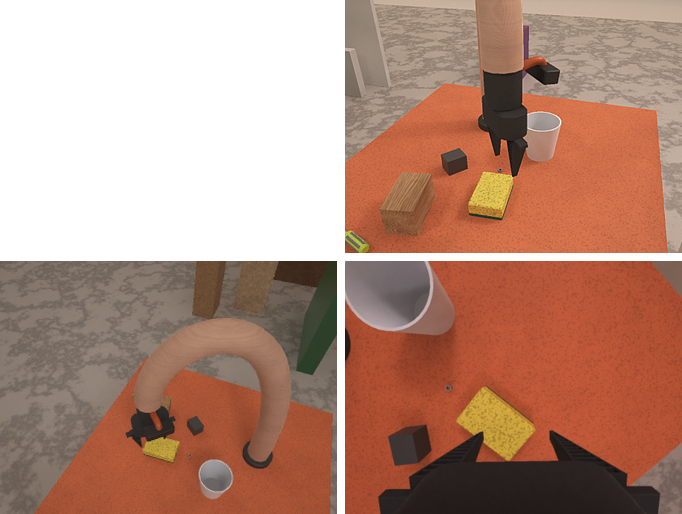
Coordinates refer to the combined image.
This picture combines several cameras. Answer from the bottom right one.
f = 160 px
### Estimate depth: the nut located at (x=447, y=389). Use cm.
25.6 centimetres

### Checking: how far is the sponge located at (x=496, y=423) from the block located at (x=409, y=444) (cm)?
12.9 centimetres

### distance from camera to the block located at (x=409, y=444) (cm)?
23.2 centimetres

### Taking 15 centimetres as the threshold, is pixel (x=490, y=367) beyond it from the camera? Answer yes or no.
yes

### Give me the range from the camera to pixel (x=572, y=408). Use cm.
25.9 centimetres

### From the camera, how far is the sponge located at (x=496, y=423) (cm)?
23.3 centimetres

